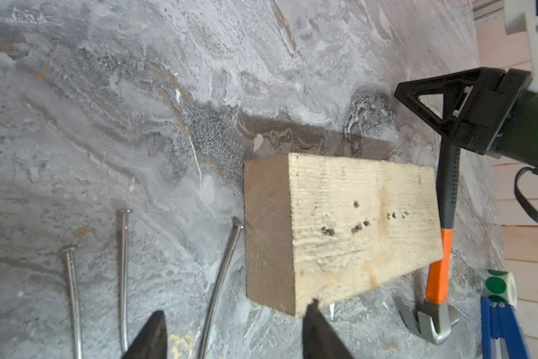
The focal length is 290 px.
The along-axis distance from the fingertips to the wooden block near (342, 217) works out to 0.075 m.
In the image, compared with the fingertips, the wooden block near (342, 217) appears higher.
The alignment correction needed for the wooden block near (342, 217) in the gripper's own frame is 0.063 m to the right and 0.021 m down.
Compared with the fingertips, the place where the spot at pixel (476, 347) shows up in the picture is lower.
